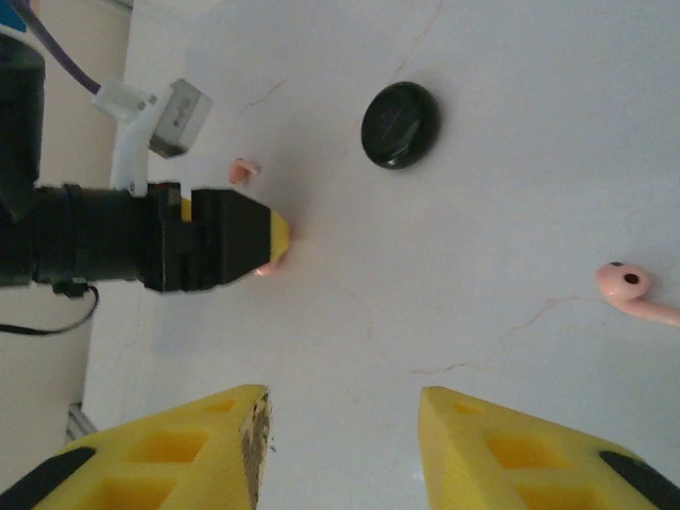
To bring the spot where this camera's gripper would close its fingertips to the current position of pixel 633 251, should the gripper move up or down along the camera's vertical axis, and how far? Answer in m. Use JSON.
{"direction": "up", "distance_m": 0.035}

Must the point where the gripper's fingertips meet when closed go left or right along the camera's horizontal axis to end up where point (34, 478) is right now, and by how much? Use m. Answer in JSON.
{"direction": "left", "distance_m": 0.042}

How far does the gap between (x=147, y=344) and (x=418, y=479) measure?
15.29 inches

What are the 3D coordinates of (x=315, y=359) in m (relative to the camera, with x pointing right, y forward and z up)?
(-0.016, 0.285, -0.071)

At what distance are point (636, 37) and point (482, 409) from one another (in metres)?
0.18

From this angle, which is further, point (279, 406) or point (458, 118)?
point (279, 406)

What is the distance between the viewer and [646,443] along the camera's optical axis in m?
0.15

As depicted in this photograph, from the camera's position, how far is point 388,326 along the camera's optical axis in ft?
0.80

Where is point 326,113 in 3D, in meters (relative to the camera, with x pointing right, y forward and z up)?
(-0.008, 0.304, 0.103)

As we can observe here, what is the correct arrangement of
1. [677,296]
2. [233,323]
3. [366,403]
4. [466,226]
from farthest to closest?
[233,323]
[366,403]
[466,226]
[677,296]

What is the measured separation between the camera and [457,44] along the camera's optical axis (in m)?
0.23

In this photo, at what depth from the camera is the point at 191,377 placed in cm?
40.9

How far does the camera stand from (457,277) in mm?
215

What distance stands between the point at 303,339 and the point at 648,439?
0.20 meters

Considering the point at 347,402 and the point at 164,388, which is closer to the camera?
the point at 347,402

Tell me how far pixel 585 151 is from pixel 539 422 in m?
0.15

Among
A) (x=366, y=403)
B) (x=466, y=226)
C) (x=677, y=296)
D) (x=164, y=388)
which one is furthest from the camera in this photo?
(x=164, y=388)

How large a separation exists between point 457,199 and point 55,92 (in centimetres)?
74.1

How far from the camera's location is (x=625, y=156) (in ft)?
0.55

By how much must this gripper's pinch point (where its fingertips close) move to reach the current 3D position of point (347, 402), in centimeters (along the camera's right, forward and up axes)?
(0.5, 16.5, -5.8)

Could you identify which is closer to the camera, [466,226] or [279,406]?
[466,226]

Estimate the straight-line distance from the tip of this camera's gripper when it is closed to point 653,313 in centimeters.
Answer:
12.8

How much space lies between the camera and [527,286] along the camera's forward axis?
0.19 meters

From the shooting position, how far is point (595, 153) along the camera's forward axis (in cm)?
17.5

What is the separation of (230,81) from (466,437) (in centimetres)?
42.5

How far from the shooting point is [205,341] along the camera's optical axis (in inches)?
15.56

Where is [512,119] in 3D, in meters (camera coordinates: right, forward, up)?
(0.085, 0.203, 0.066)
